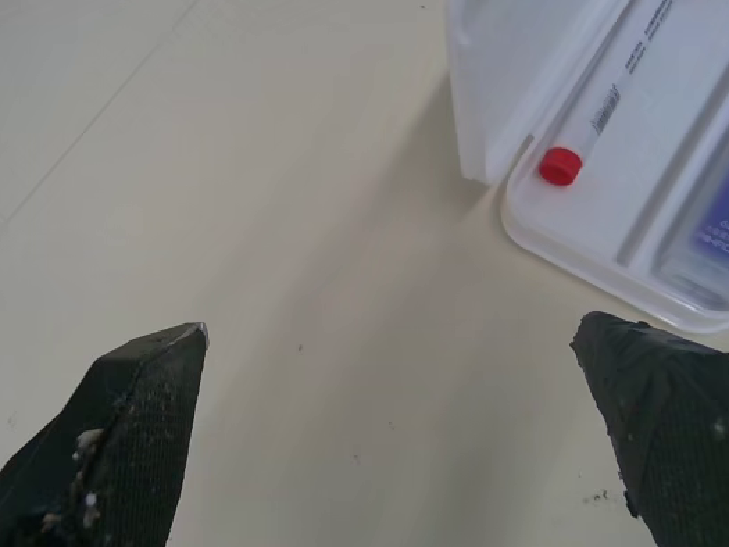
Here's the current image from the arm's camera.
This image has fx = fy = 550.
What's the depth to pixel (x=43, y=228)? Reply in plain English.
Depth: 24.1cm.
Pixel (x=681, y=7) closer than pixel (x=471, y=358)? Answer yes or no.
no
Quick one: pixel (x=278, y=197) nearer the lens than pixel (x=363, y=436)? Answer yes or no.
no
I'd like the distance from the camera to pixel (x=349, y=192). Reply in plain English.
Its depth is about 22.2cm.
What's the camera's distance to pixel (x=417, y=263)? Reply in plain English.
Looks like 20.9cm.
